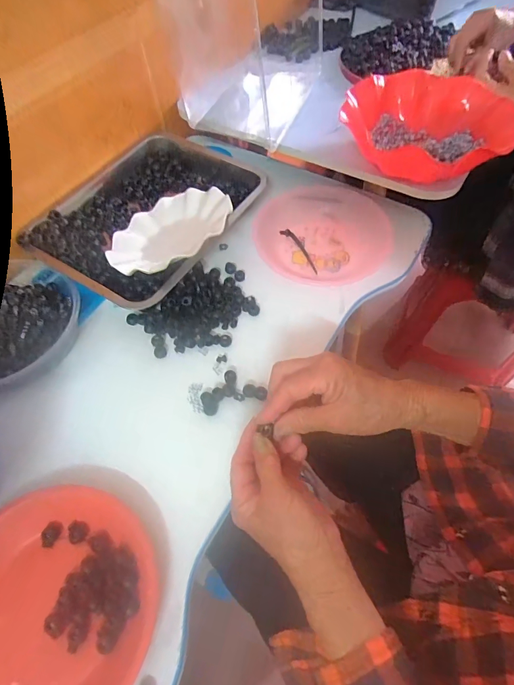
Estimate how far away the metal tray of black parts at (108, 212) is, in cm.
56.1
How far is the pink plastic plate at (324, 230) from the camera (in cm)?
56.3
